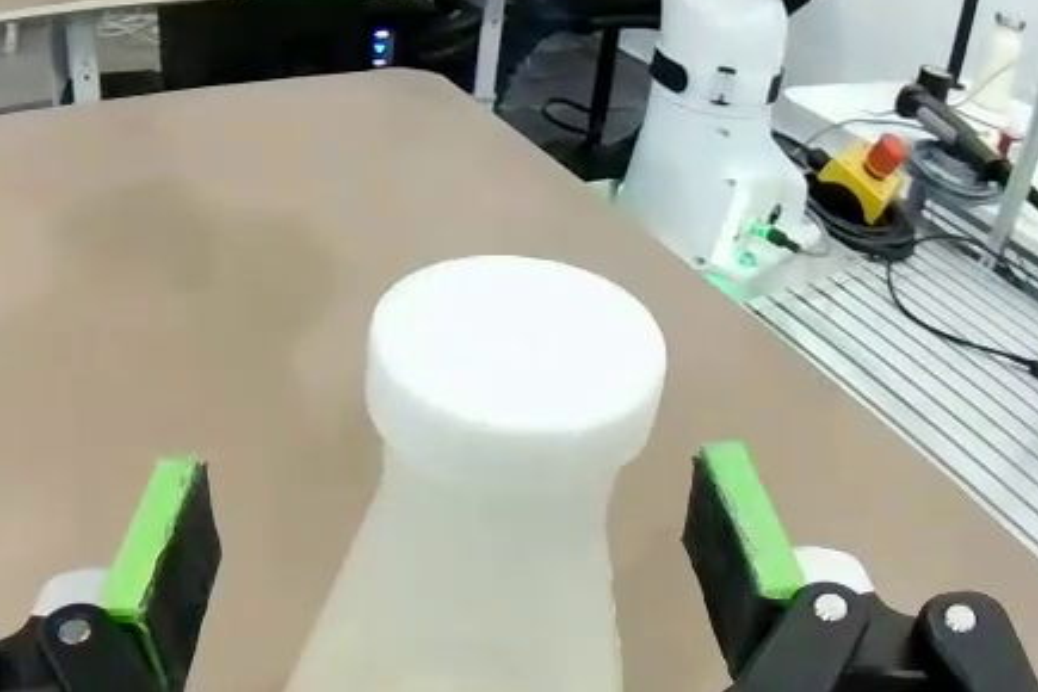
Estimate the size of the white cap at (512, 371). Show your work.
True size ≈ 4.8 cm
Endpoints: (368, 360), (661, 383)
Apparent size = √((661 − 368)² + (383 − 360)²) = 294 px
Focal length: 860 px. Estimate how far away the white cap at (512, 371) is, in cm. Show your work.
Distance from the camera = focal length × true size / apparent size = 860 × 4.8 / 294 = 14.0 cm
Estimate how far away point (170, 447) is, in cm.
34.4
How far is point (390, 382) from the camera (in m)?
0.138
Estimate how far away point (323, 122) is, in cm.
66.1
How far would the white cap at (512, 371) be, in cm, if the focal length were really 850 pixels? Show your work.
Distance from the camera = focal length × true size / apparent size = 850 × 4.8 / 294 = 13.9 cm
